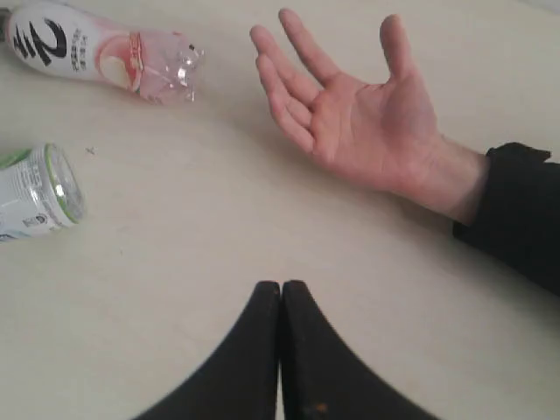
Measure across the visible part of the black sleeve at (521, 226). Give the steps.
True size ~ 8.2 cm
Endpoints: (505, 262), (551, 163)
Size in the image = sqrt((551 - 505)**2 + (262 - 163)**2) = 109 px
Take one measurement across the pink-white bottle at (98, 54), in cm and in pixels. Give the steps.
True size ~ 5.5 cm
Endpoints: (92, 80), (107, 19)
Size in the image = sqrt((107 - 92)**2 + (80 - 19)**2) = 63 px
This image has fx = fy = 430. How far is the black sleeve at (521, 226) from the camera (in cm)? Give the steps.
Depth = focal length * true size / size in the image = 430 * 8.2 / 109 = 32.3 cm
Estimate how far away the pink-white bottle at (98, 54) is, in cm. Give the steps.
Depth = focal length * true size / size in the image = 430 * 5.5 / 63 = 37.5 cm
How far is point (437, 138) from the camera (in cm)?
32.8
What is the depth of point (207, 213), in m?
0.384
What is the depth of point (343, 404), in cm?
6.4
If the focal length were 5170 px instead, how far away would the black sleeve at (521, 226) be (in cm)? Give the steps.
Depth = focal length * true size / size in the image = 5170 * 8.2 / 109 = 388.9 cm
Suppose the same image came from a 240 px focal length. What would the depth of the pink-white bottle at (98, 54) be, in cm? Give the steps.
Depth = focal length * true size / size in the image = 240 * 5.5 / 63 = 21.0 cm
